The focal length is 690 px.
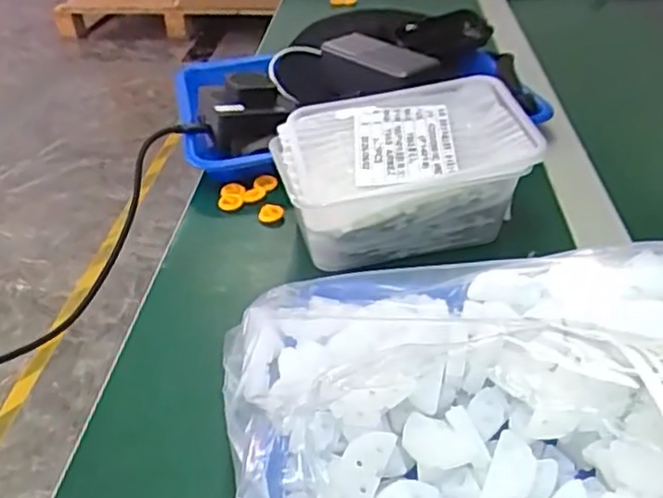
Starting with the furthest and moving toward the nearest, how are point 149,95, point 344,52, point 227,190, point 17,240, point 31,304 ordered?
point 149,95, point 17,240, point 31,304, point 344,52, point 227,190

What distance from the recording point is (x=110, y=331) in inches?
58.25

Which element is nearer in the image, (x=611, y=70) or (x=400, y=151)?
(x=400, y=151)

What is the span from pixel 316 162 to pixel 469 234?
0.12m

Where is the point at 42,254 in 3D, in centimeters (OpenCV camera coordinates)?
(-71.1, 1.3, 168.6)

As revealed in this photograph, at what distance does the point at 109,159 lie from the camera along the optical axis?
202.1 cm

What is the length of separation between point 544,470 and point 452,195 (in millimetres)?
196

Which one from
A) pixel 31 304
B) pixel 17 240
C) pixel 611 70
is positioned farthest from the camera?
pixel 17 240

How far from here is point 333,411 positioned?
32.8 centimetres

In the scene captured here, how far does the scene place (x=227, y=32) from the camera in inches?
106.44

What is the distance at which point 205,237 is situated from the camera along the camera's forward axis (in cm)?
52.8

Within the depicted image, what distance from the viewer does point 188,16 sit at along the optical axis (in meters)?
2.75

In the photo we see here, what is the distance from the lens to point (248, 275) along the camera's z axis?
0.50 m

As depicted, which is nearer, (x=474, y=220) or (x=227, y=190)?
(x=474, y=220)

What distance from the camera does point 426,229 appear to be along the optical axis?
0.47 meters

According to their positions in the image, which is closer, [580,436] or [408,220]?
[580,436]

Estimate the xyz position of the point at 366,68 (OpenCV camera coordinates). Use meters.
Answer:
(0.034, -0.175, 0.665)

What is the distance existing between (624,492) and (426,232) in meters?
0.23

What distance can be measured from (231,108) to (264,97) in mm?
31

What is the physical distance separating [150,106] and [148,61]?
0.16 metres

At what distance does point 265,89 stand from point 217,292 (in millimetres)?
216

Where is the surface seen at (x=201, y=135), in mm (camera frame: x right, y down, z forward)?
(-116, -102, 617)

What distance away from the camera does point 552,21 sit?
3.559 feet
